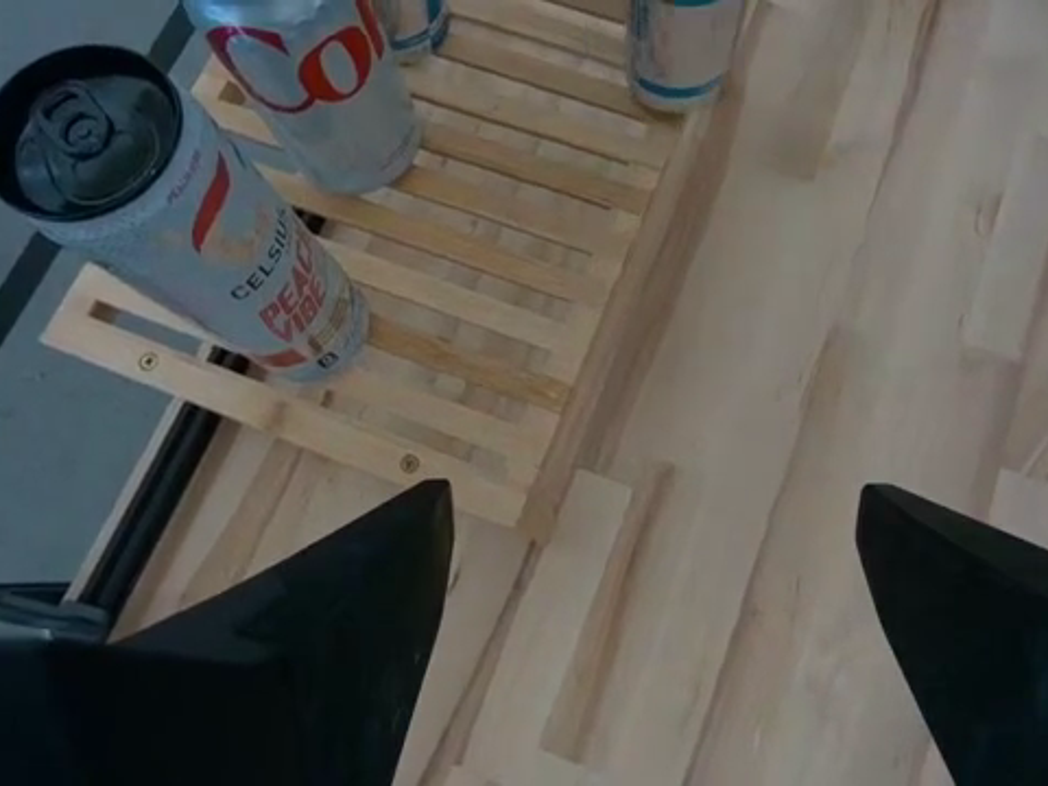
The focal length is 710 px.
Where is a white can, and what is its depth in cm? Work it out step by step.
Pixel: (664, 55)
Endpoints: (629, 55), (730, 55)
Apparent size = 730 - 629 = 101 px
Physical size ≈ 4.8 cm
Depth = focal length × physical size / apparent size = 710 × 4.8 / 101 = 33.7 cm
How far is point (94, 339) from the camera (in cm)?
33.7
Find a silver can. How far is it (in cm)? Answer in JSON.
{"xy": [409, 40], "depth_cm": 36.0}
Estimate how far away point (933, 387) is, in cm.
50.3
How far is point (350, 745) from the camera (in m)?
0.071
